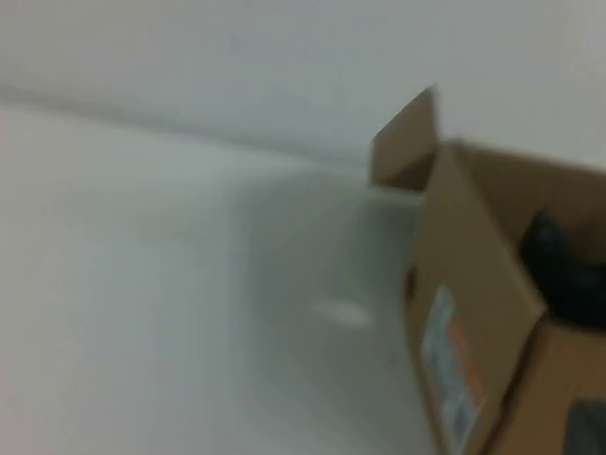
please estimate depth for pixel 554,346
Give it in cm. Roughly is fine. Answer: 36 cm
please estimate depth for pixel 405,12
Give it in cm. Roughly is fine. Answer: 74 cm
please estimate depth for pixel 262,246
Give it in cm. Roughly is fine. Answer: 63 cm
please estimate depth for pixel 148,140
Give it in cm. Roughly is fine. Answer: 75 cm
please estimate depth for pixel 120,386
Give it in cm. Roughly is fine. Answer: 46 cm
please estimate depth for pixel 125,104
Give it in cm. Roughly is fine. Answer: 77 cm
